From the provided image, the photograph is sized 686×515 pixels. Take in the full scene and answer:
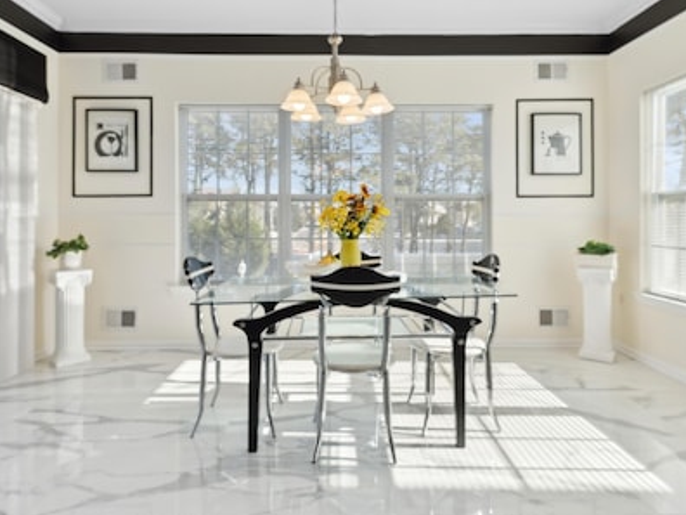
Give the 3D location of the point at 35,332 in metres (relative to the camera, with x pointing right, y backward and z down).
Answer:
(-2.48, -4.66, 0.59)

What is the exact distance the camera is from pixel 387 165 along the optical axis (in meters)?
5.07

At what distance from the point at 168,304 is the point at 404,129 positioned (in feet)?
8.52

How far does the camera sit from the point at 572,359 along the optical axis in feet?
15.3

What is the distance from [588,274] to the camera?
14.9 ft

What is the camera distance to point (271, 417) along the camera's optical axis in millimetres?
3161

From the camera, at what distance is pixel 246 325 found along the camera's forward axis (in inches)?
109

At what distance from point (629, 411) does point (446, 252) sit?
6.95 ft

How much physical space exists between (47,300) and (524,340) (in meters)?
4.08

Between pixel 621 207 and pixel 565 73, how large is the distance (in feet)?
4.14

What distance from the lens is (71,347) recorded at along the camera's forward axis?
4567 millimetres

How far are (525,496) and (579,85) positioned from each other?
3818 millimetres

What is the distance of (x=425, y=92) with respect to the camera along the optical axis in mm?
4973

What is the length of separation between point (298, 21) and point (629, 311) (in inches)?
143

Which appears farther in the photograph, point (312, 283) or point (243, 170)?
point (243, 170)

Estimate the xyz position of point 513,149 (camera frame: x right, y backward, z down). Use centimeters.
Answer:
(151, -501, -95)

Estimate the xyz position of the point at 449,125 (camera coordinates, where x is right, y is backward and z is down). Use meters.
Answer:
(0.96, -5.09, -1.19)

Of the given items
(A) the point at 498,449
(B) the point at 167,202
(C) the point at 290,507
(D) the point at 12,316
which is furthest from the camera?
(B) the point at 167,202

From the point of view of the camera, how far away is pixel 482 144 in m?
5.11

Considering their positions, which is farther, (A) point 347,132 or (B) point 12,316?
(A) point 347,132

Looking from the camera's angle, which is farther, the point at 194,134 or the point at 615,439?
the point at 194,134

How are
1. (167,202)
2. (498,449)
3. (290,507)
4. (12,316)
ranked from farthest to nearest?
(167,202)
(12,316)
(498,449)
(290,507)

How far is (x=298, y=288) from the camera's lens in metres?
3.42
